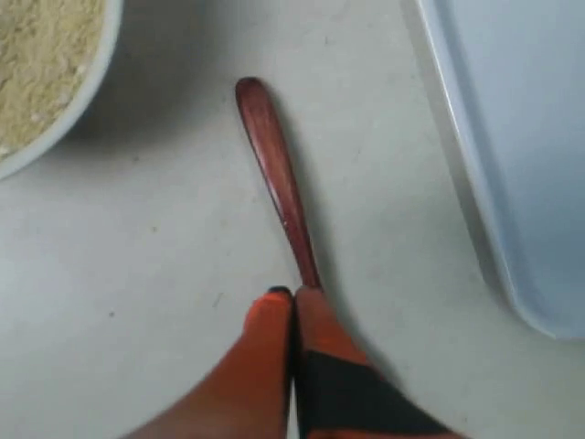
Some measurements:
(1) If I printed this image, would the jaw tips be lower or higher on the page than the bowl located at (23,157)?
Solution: lower
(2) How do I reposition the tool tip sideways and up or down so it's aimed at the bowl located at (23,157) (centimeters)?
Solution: left 8.1 centimetres, then up 3.6 centimetres
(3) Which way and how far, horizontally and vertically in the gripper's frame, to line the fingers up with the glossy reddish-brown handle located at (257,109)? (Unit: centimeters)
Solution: left 1.6 centimetres, then up 4.1 centimetres
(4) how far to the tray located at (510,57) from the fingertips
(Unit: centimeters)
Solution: 15.5 centimetres
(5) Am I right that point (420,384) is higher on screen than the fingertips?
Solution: no
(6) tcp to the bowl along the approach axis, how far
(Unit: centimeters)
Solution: 3.0 centimetres
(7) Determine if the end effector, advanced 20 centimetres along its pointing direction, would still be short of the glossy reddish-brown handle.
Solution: no
